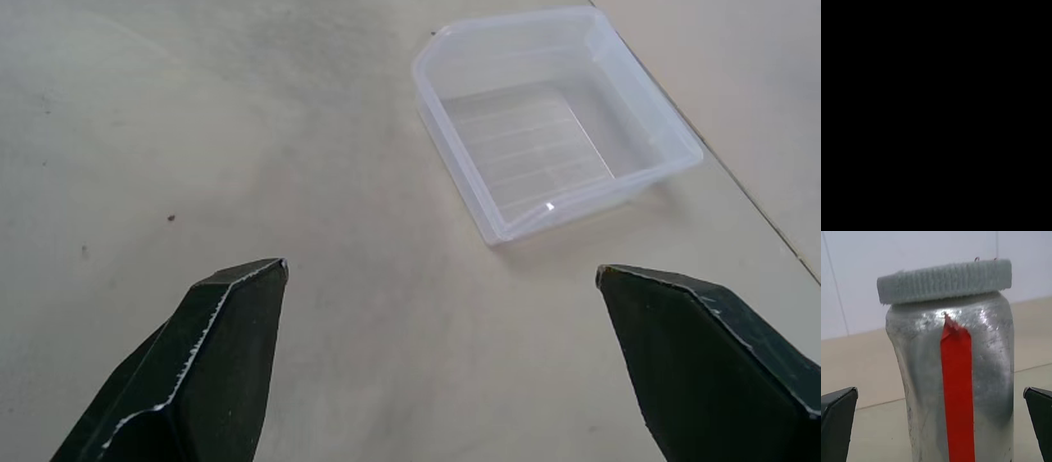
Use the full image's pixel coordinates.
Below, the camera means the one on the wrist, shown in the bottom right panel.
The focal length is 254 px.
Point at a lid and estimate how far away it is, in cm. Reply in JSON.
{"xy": [944, 281], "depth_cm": 7.7}
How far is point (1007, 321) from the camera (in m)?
0.085
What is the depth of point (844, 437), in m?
0.086
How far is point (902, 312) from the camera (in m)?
0.086
